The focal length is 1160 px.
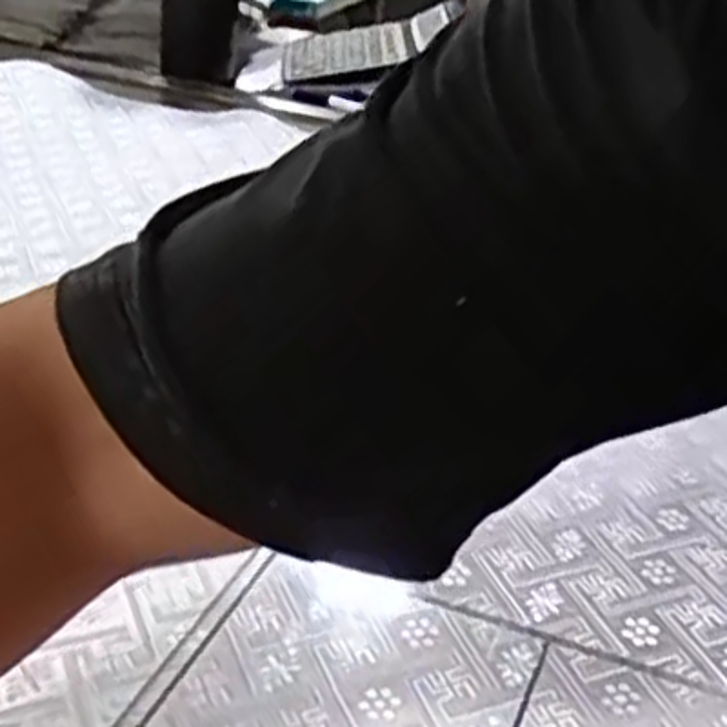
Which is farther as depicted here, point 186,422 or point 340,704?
point 340,704

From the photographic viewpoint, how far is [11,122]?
40.07 inches

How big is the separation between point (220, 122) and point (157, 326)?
82.9cm

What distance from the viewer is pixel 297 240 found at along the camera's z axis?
282 millimetres

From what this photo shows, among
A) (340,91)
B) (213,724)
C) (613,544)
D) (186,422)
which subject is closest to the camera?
(186,422)

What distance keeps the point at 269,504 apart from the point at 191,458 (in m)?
0.022

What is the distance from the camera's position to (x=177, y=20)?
1229mm

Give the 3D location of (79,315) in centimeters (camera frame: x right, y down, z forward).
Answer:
(-7.3, -1.2, 29.6)

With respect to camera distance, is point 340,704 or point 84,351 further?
point 340,704

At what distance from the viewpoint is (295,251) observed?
281mm

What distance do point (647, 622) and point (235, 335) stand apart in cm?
30.5

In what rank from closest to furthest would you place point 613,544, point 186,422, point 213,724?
point 186,422 < point 213,724 < point 613,544

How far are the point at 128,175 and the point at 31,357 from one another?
67.5 centimetres

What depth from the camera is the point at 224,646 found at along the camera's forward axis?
465 millimetres

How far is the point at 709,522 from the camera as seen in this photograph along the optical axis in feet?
1.899

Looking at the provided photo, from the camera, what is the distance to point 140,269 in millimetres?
294

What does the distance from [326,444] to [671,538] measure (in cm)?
33.9

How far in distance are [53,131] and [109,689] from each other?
676 mm

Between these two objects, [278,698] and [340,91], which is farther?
[340,91]

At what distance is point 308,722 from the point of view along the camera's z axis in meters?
0.434

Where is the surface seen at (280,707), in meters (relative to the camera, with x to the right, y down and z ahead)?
(-0.032, 0.131, 0.440)

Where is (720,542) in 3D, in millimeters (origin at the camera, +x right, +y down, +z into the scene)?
(171, 86, 566)

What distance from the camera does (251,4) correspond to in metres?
1.303
